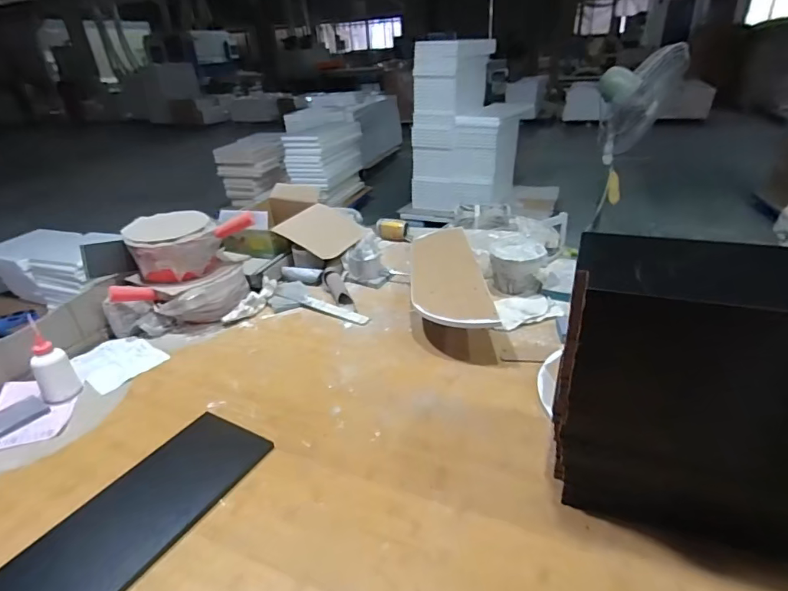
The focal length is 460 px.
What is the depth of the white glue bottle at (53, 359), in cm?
86.2
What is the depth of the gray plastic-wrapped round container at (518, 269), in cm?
114.4
